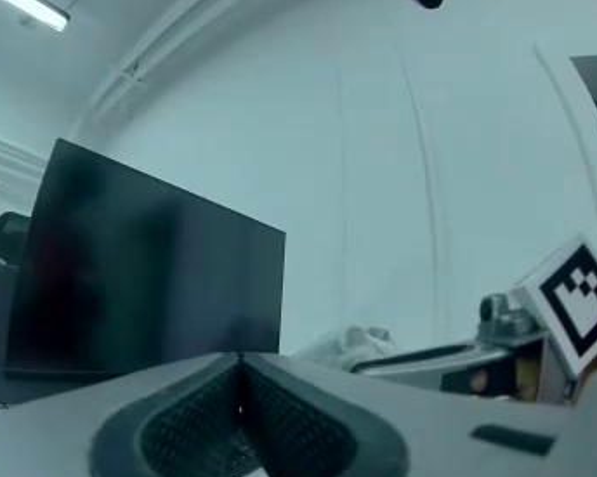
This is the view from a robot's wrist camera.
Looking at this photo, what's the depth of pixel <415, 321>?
About 0.757 m.
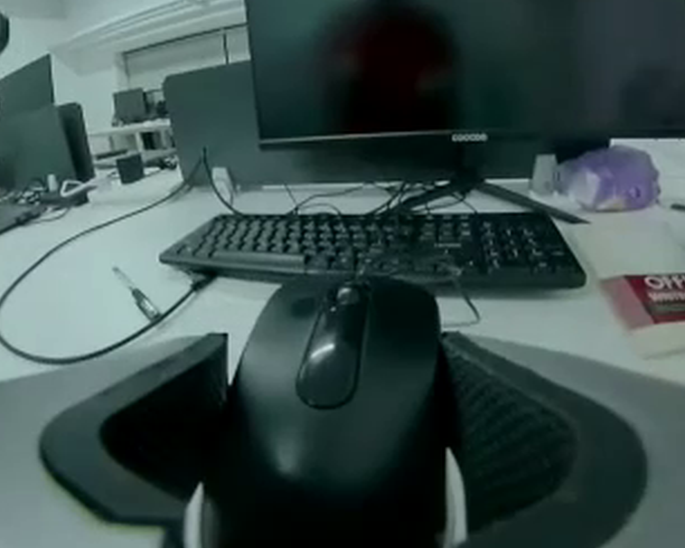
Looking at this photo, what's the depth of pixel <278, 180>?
About 0.600 m.
